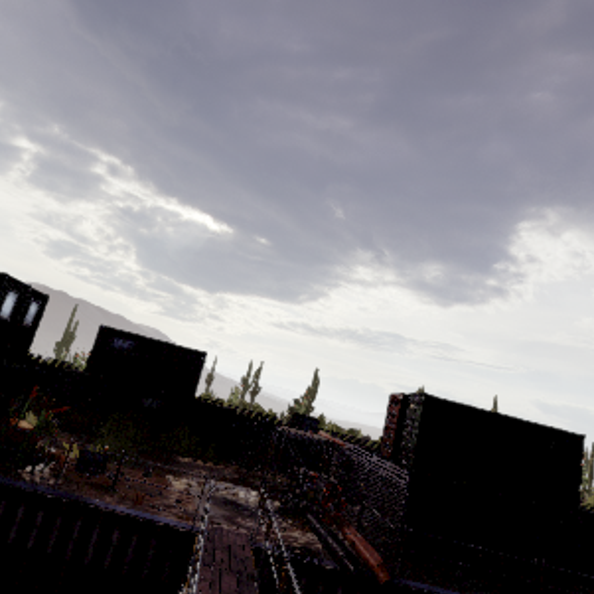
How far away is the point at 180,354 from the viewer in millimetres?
36476

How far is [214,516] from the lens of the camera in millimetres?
20841

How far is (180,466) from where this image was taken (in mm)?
30800

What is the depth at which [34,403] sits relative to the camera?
3496 centimetres

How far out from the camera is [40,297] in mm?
23215

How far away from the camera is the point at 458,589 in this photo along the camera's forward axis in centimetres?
2006

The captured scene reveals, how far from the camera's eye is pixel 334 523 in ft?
81.9

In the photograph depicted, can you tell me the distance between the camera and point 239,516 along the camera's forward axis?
71.5 feet

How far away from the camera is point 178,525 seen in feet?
60.4

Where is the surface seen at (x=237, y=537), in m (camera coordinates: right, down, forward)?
(-1.62, 6.27, 18.80)

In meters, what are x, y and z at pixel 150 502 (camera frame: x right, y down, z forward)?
(-4.27, 5.70, 19.94)

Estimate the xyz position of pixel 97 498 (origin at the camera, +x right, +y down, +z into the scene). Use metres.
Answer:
(-5.57, 5.34, 19.05)
